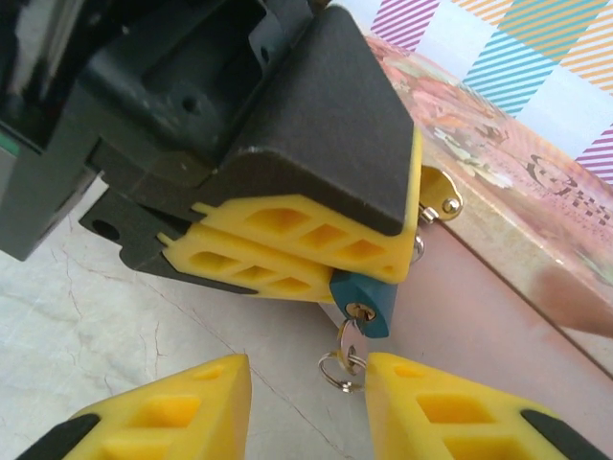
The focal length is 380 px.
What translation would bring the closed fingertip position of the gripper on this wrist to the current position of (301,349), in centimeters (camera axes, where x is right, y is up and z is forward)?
(-0.2, -2.4, 9.7)

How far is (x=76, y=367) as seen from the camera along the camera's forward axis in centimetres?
15.4

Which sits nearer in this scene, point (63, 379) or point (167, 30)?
point (167, 30)

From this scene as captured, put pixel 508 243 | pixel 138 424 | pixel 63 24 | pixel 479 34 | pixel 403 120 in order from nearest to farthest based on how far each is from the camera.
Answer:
pixel 63 24, pixel 138 424, pixel 403 120, pixel 508 243, pixel 479 34

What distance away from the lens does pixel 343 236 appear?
0.249 ft

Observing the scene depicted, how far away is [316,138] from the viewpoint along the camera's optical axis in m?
0.06

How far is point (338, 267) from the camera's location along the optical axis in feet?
0.29

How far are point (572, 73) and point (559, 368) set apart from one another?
44.5 centimetres

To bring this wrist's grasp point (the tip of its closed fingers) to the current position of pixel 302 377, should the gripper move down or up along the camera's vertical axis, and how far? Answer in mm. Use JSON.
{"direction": "down", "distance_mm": 35}

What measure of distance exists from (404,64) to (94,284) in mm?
199

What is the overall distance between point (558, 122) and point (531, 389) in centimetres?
45.0

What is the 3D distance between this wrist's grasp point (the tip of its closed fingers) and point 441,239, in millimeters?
69

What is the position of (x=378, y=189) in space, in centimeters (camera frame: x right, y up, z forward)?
(1.4, 0.8, 6.9)

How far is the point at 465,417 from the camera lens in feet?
0.23

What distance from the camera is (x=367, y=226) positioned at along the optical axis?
2.80 inches

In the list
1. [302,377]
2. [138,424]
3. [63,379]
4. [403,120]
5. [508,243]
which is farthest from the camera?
[302,377]

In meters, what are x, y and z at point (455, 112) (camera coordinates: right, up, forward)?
(0.076, 0.059, 0.185)

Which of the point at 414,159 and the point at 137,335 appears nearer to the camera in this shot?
the point at 414,159

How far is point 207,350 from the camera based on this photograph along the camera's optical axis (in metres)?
0.17

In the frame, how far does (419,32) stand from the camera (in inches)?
20.94

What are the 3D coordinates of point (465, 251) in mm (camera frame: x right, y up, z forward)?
(56, -7, 129)

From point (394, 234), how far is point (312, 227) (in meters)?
0.02

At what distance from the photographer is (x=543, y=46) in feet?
1.43

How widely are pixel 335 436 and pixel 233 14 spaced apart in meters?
0.17

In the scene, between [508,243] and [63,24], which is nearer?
[63,24]

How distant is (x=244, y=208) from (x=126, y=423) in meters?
0.04

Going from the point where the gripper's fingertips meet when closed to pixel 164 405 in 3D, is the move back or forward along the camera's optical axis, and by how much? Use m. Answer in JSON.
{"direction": "back", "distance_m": 0.021}
